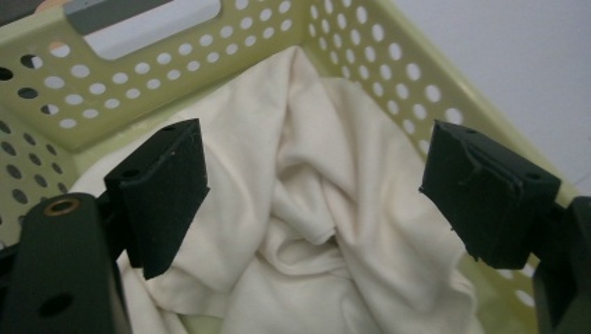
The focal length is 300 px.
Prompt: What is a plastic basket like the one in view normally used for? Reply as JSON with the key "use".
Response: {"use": "holding or carrying laundry and other household items"}

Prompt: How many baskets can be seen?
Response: There is one basket.

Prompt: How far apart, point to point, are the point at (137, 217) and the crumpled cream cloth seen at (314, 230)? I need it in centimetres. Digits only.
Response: 10

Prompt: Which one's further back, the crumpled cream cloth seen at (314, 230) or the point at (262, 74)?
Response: point at (262, 74)

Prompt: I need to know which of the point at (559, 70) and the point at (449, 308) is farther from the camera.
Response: point at (559, 70)

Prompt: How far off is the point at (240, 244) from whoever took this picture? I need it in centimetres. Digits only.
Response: 16

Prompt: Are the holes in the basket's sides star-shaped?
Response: No, they're rounded.

